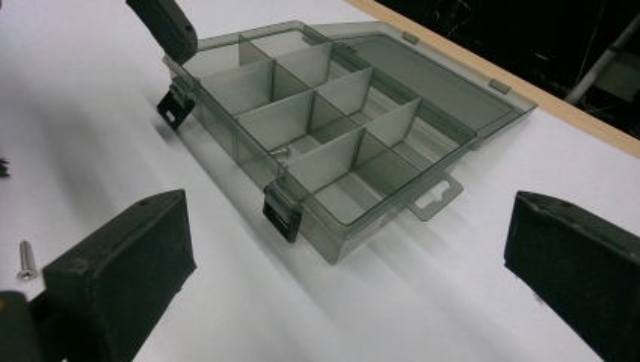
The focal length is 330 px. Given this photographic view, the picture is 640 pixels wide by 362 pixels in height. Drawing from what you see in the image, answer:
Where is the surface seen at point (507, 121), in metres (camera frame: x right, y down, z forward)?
(0.170, -0.053, 0.294)

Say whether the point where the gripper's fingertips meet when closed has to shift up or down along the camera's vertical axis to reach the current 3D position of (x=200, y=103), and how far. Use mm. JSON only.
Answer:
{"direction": "up", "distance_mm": 60}

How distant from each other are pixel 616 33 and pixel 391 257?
171.0 centimetres

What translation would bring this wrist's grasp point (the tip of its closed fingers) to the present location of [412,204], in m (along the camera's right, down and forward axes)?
(0.042, 0.007, 0.066)

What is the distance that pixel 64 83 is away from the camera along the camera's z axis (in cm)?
26.2

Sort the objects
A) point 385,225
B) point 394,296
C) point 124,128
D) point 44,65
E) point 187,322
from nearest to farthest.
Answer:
1. point 187,322
2. point 394,296
3. point 385,225
4. point 124,128
5. point 44,65

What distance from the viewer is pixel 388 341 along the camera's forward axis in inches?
6.37

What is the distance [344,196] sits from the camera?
22.0 cm

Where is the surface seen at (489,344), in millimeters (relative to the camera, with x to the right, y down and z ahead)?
(88, 85, 167)

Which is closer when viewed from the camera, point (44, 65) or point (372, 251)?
point (372, 251)

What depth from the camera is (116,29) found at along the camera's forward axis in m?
0.332

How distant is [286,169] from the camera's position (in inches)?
6.82

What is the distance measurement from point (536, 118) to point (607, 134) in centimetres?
10.8

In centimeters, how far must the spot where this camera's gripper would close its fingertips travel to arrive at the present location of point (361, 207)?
10.6

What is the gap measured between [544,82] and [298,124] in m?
1.869

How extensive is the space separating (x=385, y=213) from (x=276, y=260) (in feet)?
0.215

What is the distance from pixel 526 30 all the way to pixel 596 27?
0.294 metres

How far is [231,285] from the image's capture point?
0.558ft

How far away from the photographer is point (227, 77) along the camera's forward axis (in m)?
0.233

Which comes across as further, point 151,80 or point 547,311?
point 151,80

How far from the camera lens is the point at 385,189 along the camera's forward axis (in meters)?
0.216

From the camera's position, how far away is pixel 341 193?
0.222 m

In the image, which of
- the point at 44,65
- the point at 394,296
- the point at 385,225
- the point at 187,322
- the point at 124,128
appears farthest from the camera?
the point at 44,65

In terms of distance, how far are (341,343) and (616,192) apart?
10.18 inches

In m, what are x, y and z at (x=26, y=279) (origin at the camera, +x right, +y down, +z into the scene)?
(-0.142, 0.048, 0.158)

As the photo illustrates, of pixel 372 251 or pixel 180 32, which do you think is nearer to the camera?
pixel 180 32

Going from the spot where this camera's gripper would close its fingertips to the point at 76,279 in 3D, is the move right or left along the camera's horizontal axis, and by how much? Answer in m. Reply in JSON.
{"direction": "left", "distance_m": 0.047}
